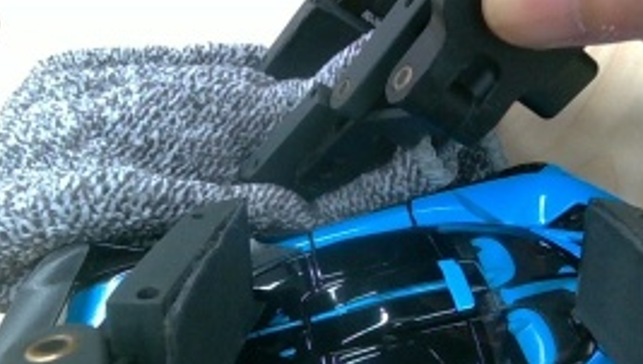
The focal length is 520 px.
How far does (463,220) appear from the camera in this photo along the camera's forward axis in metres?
0.106

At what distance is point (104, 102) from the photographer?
0.464 ft

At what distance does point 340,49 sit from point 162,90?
5.1cm

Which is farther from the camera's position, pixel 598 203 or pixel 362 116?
pixel 362 116

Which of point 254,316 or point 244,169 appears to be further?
point 244,169

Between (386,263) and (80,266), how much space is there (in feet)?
0.190

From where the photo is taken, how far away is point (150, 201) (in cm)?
10.7

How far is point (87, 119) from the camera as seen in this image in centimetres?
13.5

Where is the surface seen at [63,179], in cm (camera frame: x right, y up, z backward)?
(-5.0, 0.0, -10.6)

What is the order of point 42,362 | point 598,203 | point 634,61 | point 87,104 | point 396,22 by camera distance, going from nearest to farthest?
point 42,362 < point 598,203 < point 396,22 < point 87,104 < point 634,61

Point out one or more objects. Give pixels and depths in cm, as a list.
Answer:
- cloth (121, 182): 10.7 cm

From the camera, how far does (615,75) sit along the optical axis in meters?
0.187

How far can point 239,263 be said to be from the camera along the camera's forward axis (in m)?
0.086

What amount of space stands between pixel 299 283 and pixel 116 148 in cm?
6.8

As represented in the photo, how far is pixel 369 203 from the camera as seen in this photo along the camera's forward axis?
0.132 metres

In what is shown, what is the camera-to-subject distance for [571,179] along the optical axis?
111 millimetres

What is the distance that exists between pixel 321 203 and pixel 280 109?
0.103 ft

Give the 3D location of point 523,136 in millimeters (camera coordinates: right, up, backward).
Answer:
(68, 15, -172)
